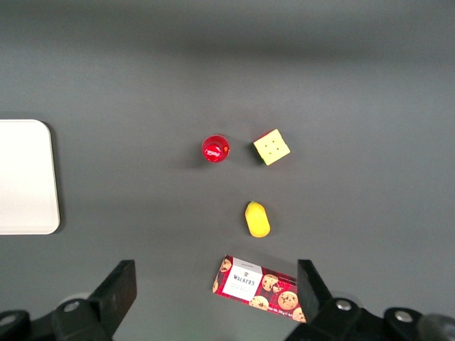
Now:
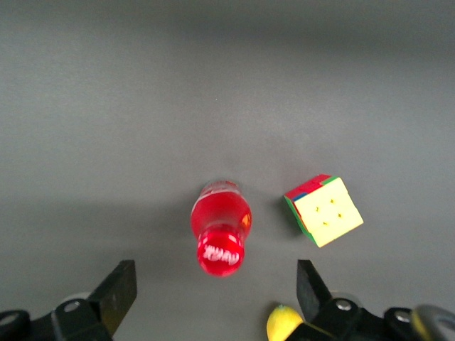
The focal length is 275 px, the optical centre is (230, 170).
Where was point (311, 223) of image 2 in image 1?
[262, 153]
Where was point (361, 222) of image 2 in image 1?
[289, 151]
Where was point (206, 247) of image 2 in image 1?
[207, 150]
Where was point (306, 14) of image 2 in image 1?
[261, 38]
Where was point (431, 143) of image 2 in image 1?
[335, 109]
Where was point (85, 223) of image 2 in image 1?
[145, 160]
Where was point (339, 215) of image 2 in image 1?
[277, 148]
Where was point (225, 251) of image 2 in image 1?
[214, 152]
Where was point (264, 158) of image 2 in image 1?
[240, 121]
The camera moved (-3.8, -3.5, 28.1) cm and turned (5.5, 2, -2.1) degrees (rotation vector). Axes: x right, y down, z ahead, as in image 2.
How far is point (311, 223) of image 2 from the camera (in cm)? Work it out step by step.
In image 1: (262, 153)
Lens distortion: small
Corrected for the turn = (262, 153) rotated by (-5.5, -2, 2.1) degrees = (252, 180)
Shift in x = 252 - 311 = -59 px
Pixels from centre = 252 - 230 = 22 px
Depth = (focal length * move right - pixels from centre * move ahead) / shift = (275 * (-3.8) - 22 * 28.1) / (-59) = (-1045 - 618.2) / (-59) = -1663.2 / (-59) = 28.2 cm
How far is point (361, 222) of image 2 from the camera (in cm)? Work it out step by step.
In image 1: (289, 151)
Lens distortion: small
Corrected for the turn = (289, 151) rotated by (-5.5, -2, 2.1) degrees = (279, 179)
Shift in x = 279 - 361 = -82 px
Pixels from centre = 279 - 230 = 49 px
Depth = (focal length * move right - pixels from centre * move ahead) / shift = (275 * (-3.8) - 49 * 28.1) / (-82) = (-1045 - 1376.9) / (-82) = -2421.9 / (-82) = 29.5 cm
